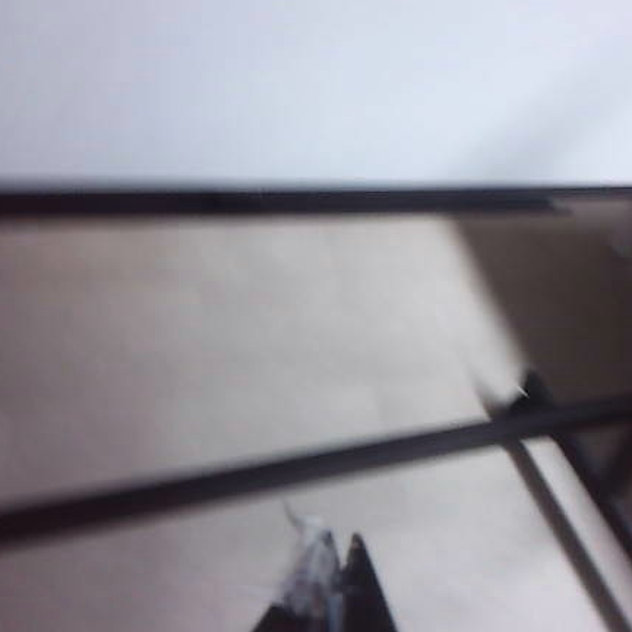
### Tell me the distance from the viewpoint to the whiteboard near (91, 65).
0.411 meters

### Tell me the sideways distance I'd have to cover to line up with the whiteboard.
0.185 meters left

